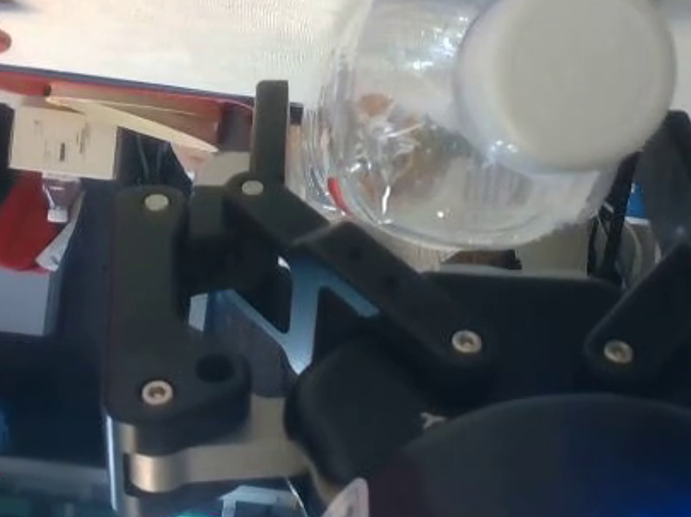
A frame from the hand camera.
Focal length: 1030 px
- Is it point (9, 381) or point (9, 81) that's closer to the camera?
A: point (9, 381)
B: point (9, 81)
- B
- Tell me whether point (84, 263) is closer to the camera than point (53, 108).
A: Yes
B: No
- B
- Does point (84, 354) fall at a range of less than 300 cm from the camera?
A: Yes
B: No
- B
